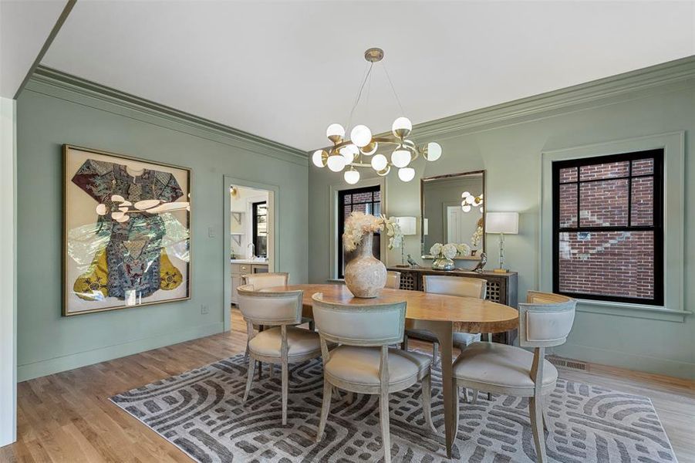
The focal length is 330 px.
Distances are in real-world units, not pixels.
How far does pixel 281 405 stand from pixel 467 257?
9.20 ft

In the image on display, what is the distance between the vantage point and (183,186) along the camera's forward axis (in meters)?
4.09

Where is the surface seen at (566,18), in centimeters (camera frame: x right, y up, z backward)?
(151, 147, -229)

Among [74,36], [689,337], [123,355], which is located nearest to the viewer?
[74,36]

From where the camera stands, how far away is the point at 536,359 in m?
1.81

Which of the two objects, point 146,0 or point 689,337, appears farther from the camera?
point 689,337

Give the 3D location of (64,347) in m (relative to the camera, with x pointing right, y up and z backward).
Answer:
(-2.69, -1.10, -3.15)

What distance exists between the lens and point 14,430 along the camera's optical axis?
2.04 metres

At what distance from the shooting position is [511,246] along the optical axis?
3893 millimetres

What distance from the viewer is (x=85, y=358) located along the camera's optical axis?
3.27 meters

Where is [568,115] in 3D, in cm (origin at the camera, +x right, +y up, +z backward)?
(236, 124, -355)

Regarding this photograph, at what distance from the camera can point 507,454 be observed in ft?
6.23

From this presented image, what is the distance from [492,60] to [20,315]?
4631 mm

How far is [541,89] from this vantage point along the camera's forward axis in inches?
134

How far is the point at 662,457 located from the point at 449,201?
302cm

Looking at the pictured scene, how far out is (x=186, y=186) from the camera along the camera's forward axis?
411 centimetres

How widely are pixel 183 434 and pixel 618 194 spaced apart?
428 centimetres

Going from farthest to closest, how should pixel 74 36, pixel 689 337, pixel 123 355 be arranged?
1. pixel 123 355
2. pixel 689 337
3. pixel 74 36

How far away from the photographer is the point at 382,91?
3.41 meters

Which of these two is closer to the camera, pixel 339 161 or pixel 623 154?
pixel 339 161

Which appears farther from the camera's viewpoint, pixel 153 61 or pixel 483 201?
pixel 483 201

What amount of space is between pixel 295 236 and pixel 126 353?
2.84 meters

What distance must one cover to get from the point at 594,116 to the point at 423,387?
3.25 m
